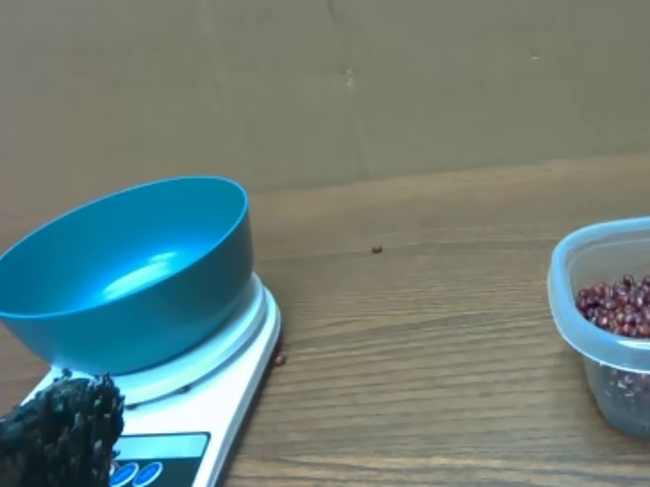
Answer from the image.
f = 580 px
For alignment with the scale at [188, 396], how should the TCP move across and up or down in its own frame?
Left: 12.9 cm / down: 17.8 cm.

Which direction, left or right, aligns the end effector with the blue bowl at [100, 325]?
Left.

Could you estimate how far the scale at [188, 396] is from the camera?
About 34.2 cm.

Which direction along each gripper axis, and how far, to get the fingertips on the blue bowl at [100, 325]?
Left: 16.4 cm / down: 11.9 cm / forward: 17.9 cm.

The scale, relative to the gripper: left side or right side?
Left.

